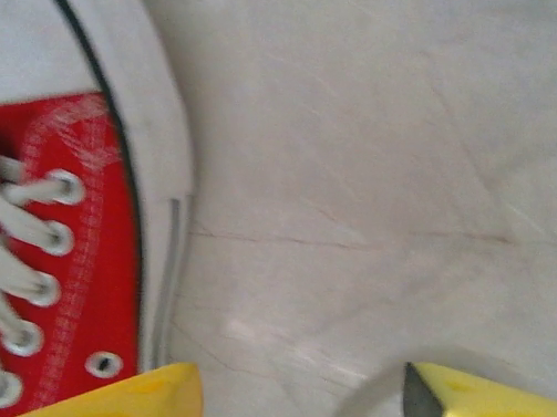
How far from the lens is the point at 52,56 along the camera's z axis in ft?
0.39

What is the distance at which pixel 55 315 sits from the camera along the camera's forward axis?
128 mm

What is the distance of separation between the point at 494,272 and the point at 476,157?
0.112 ft

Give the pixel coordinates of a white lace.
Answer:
(16, 275)

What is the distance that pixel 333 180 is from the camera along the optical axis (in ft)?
0.45

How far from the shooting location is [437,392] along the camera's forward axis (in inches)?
2.88

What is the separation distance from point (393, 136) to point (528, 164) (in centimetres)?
3.8

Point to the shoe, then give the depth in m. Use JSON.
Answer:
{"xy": [68, 243], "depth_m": 0.127}

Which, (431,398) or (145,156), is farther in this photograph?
(145,156)

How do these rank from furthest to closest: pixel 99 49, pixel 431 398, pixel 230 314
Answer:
pixel 230 314 → pixel 99 49 → pixel 431 398

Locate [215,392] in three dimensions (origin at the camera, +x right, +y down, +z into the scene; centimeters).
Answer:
(-2.4, 7.1, 16.6)

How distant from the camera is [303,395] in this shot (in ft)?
0.50

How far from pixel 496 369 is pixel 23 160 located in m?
0.15

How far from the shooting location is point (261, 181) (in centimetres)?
14.7

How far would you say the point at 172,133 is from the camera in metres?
0.14

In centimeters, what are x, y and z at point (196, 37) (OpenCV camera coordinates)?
(-2.7, -5.8, 14.9)

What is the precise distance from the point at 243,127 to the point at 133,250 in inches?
2.09

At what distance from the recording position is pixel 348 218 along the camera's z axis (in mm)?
138

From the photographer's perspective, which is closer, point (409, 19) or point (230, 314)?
point (409, 19)
